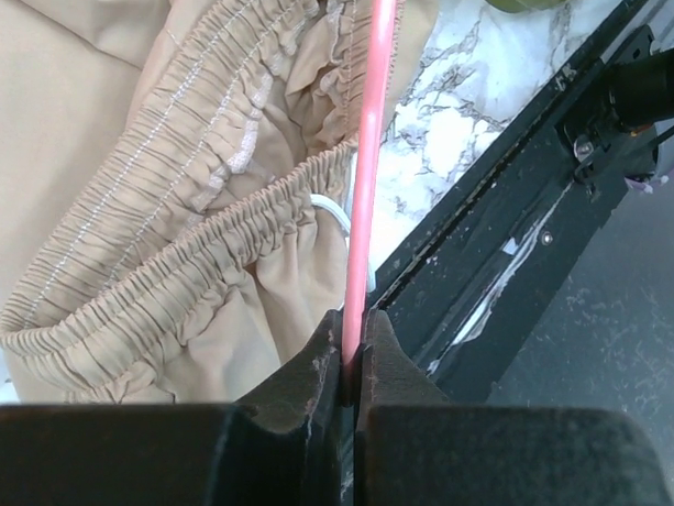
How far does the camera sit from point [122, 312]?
~17.3 cm
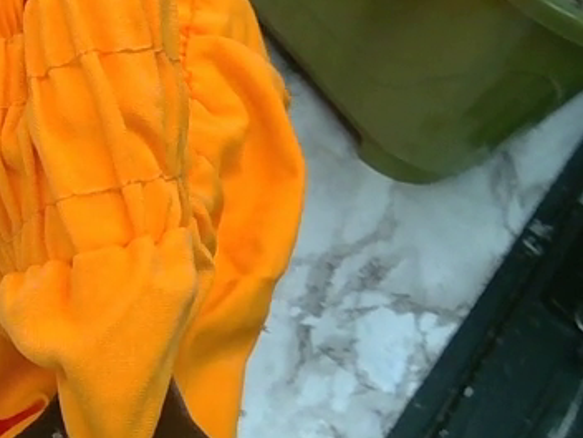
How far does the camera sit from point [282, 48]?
~53.5 cm
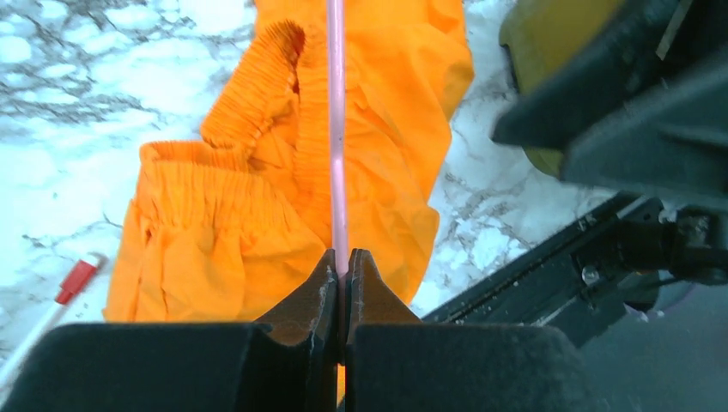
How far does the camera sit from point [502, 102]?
~46.2 cm
